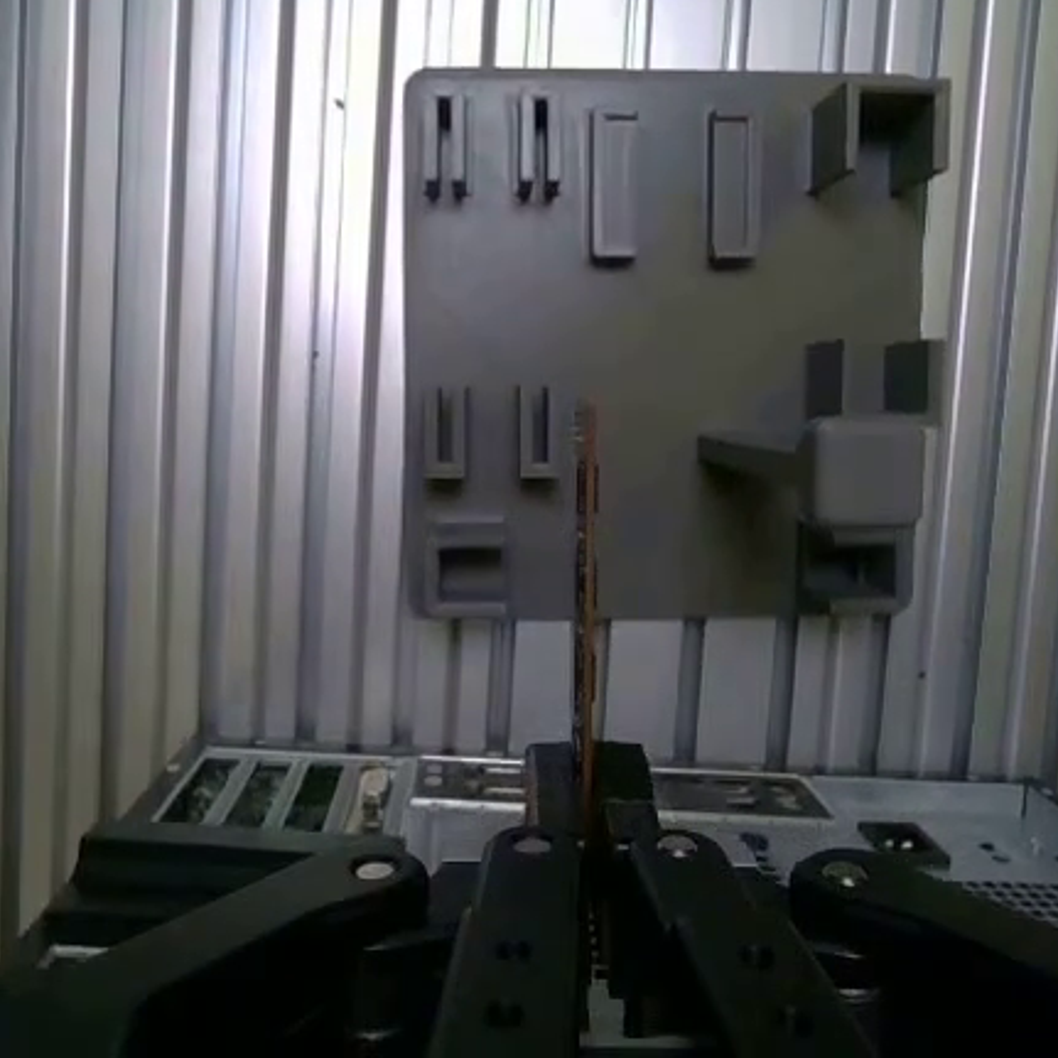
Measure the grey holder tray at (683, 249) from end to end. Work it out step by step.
Real size ~ 21.4 cm
Opposite edges: (676, 74), (676, 617)
Size in pixels = 617 - 74 = 543 px
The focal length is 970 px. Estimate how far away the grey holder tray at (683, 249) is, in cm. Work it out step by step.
Depth = focal length * real size / size in pixels = 970 * 21.4 / 543 = 38.2 cm
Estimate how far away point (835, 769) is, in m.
0.41
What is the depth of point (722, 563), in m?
0.39
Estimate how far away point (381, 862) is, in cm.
11.1
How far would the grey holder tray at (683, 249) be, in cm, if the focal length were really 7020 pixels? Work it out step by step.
Depth = focal length * real size / size in pixels = 7020 * 21.4 / 543 = 276.7 cm
